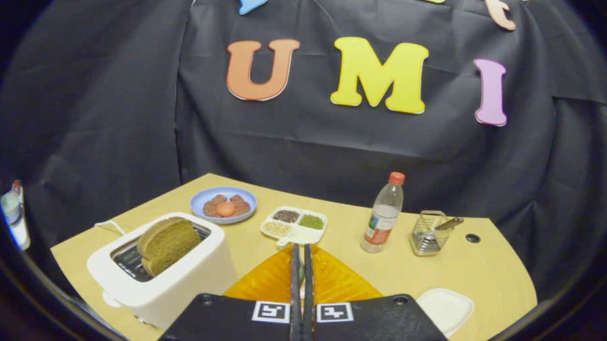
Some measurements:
**How far into the scene is the bottle at <383, 214>, counting from the camera?
A) 85.6 centimetres
B) 43.3 centimetres**
B

**How much distance separates the camera from the point at <253, 127>?
A) 84.7 centimetres
B) 144.9 centimetres**
A

**I'd like the distance from the camera to the point at <185, 134>.
A) 30.5 centimetres
B) 52.7 centimetres
C) 91.2 centimetres**
C

**What is the depth value of the point at <395, 161>?
A) 45.1 centimetres
B) 76.1 centimetres
C) 128.4 centimetres
D) 216.6 centimetres**
B

**Relative to the camera, is the point at <475, 222> farther off than the point at <216, 20>?
A) No
B) Yes**
A

**Say how far the point at <185, 134> is from the bottle at <383, 214>.
A) 93.7 centimetres
B) 160.4 centimetres**
A

